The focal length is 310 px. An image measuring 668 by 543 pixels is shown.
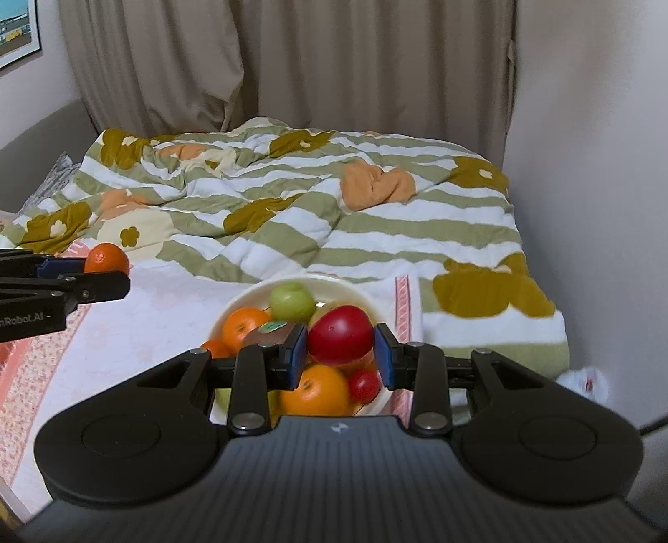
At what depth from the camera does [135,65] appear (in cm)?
102.9

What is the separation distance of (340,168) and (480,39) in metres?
0.823

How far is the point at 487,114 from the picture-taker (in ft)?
3.676

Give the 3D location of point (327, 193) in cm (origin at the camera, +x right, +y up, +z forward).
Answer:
(-2.6, 16.3, 78.9)

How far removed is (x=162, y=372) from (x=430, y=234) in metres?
0.715

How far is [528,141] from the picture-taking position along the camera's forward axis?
2.899 feet

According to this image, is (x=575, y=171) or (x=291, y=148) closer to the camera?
(x=575, y=171)

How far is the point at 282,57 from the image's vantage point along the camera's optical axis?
1101 mm

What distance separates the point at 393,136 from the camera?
117.6cm

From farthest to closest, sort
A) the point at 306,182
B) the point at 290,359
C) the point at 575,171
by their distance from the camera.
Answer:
the point at 306,182
the point at 575,171
the point at 290,359

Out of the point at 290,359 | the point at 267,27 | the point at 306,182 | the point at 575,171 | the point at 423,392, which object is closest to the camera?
the point at 423,392

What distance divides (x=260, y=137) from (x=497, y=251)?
929 mm

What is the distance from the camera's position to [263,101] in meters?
1.252

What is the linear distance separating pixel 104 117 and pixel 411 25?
1.607 meters

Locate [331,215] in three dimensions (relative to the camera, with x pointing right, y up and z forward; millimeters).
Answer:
(-16, 103, 776)

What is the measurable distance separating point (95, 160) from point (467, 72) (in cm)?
156.8

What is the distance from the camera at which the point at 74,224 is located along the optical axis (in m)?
0.815

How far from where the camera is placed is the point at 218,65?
1.041 meters

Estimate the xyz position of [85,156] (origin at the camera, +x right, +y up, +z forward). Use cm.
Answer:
(-103.8, 41.4, 92.0)

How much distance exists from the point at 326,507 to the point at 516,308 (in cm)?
49.6

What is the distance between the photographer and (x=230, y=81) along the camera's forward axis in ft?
3.529

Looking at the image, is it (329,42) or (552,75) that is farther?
(329,42)

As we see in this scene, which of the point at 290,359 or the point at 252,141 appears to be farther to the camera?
the point at 252,141
